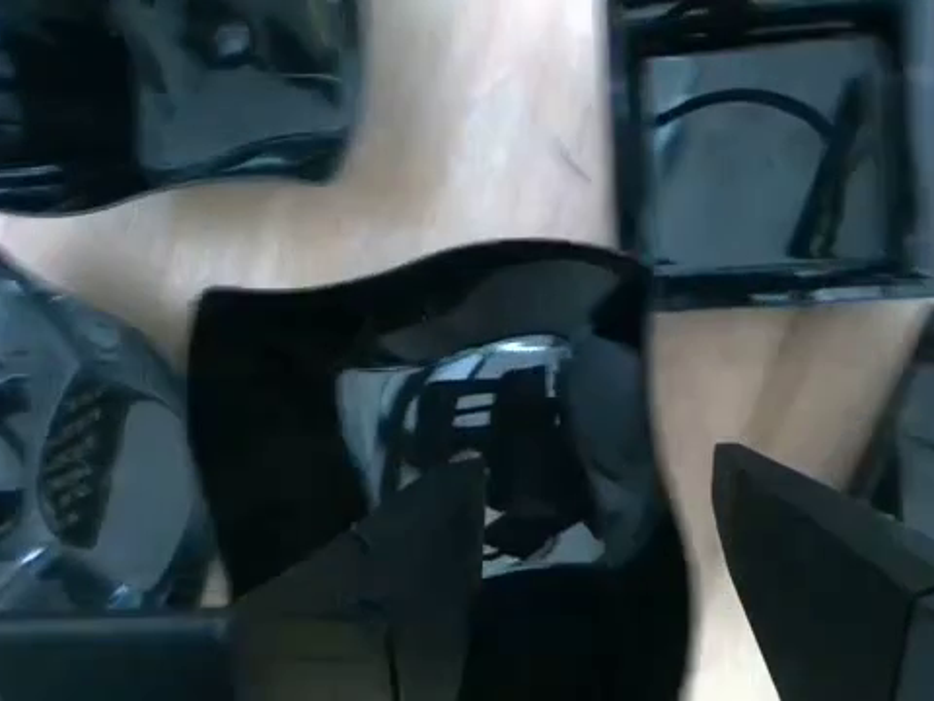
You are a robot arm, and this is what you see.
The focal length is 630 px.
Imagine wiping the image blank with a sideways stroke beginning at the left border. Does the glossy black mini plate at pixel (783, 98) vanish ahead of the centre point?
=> no
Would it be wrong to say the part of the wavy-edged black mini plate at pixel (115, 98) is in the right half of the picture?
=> yes
